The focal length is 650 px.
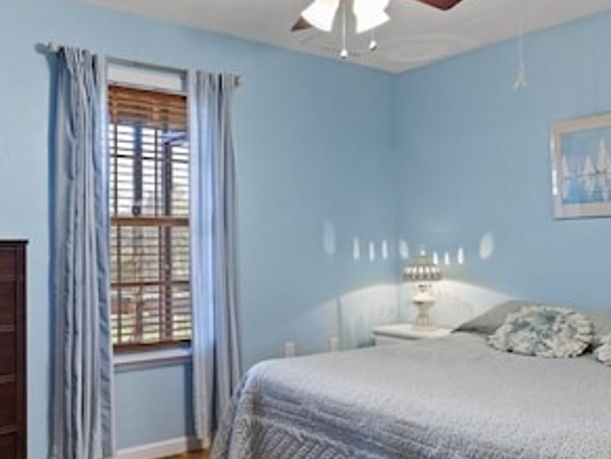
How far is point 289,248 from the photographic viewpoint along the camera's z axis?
4270 mm

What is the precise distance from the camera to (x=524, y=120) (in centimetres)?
433

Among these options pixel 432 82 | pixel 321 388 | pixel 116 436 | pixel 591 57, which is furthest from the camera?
pixel 432 82

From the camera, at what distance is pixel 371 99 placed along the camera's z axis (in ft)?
16.0

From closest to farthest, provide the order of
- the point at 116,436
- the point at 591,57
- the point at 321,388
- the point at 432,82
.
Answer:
the point at 321,388
the point at 116,436
the point at 591,57
the point at 432,82

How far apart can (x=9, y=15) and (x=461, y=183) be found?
305 cm

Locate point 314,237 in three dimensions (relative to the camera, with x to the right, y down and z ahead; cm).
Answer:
(4, 6, 442)

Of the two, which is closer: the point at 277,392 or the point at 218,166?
the point at 277,392

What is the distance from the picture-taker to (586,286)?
4041mm

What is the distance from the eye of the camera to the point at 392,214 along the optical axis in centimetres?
499

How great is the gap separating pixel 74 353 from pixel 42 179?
90 cm

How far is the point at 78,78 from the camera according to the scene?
10.4 ft

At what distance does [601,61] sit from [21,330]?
11.2 feet

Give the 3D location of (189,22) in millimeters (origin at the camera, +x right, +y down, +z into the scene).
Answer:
(-677, -1189, 3684)

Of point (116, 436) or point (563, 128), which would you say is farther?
point (563, 128)

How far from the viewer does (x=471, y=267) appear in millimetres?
4586

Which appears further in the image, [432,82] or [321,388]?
[432,82]

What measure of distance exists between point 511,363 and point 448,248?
154cm

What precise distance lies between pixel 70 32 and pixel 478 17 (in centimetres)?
229

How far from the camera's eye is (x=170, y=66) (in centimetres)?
367

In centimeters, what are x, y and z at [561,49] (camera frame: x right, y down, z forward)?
(144, -104, 416)

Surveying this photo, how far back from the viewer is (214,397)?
12.2ft

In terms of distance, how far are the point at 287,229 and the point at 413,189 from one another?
44.4 inches
